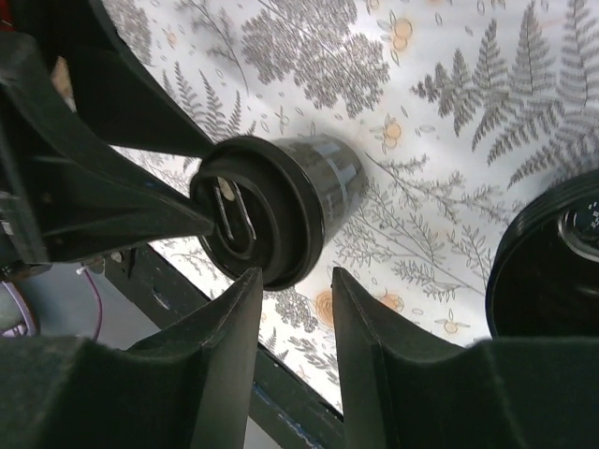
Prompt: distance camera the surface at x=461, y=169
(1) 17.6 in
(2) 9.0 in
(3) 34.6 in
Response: 2

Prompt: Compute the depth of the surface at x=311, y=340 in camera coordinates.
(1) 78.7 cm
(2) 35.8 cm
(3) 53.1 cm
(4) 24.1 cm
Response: 2

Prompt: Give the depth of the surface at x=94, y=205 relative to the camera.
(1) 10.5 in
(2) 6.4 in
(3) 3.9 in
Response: 2

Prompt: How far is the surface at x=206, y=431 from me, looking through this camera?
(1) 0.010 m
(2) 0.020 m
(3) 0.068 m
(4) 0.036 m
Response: 3

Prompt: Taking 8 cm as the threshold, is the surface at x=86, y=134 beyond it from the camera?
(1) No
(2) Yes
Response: 2

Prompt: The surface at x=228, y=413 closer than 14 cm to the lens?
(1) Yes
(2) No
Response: 1

